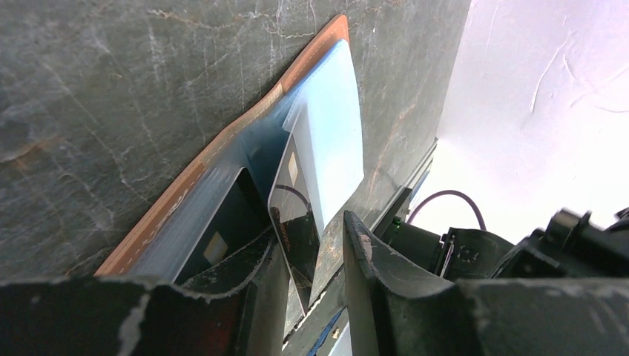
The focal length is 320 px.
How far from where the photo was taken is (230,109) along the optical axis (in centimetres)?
10.7

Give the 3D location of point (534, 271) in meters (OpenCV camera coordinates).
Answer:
(0.103, 0.044, 0.152)

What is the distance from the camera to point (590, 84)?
47.2 centimetres

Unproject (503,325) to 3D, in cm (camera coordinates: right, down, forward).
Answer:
(1.8, 1.4, 3.0)

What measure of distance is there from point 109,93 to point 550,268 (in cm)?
18.1

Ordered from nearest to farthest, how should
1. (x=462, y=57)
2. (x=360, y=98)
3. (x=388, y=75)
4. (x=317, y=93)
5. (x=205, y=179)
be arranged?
(x=205, y=179)
(x=317, y=93)
(x=360, y=98)
(x=388, y=75)
(x=462, y=57)

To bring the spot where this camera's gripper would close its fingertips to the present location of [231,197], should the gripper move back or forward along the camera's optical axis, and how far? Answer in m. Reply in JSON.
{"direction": "back", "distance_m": 0.046}

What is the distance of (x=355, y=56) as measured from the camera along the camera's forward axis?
18.1cm

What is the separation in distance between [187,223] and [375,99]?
6.87 inches

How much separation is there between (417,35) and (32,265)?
0.963 ft

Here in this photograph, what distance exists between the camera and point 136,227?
8.7cm

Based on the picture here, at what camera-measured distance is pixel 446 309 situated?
0.04 metres

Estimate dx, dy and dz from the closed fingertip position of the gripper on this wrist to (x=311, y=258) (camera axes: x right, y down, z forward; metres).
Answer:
(-0.002, 0.021, 0.010)

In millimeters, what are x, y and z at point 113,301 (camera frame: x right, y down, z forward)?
(-21, 12, 32)

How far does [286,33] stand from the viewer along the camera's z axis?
0.397ft

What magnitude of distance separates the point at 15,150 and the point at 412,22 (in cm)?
26.1

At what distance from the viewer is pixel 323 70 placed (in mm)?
145

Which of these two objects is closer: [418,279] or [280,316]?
[418,279]

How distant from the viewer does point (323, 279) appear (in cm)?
25.2

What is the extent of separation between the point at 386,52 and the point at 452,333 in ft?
0.71

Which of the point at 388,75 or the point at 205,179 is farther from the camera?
the point at 388,75

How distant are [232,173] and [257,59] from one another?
4.1cm

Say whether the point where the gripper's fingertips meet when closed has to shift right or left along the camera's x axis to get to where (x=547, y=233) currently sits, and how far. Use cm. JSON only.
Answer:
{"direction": "right", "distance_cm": 11.2}

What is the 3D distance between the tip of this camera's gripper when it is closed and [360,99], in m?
0.10

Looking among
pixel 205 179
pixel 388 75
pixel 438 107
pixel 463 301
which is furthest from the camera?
pixel 438 107

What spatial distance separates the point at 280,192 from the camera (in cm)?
12.0

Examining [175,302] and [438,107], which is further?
[438,107]
